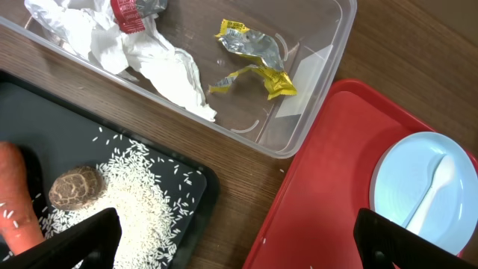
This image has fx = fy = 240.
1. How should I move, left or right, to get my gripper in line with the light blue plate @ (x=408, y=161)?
right
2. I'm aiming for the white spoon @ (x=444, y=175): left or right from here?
right
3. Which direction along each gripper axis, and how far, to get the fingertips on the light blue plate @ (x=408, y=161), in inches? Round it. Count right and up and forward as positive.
(10, -5, 9)
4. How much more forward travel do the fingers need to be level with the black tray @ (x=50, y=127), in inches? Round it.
6
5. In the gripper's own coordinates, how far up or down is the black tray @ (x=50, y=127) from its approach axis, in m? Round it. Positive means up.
-0.03
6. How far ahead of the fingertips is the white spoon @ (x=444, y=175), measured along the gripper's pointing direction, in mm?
226
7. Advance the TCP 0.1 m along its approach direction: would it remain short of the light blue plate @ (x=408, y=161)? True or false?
true
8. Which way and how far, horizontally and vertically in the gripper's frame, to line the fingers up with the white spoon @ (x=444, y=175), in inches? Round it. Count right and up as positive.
(12, -5)
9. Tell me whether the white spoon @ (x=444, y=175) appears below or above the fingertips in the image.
above
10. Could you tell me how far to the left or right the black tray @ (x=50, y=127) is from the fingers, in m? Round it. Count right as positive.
-0.20
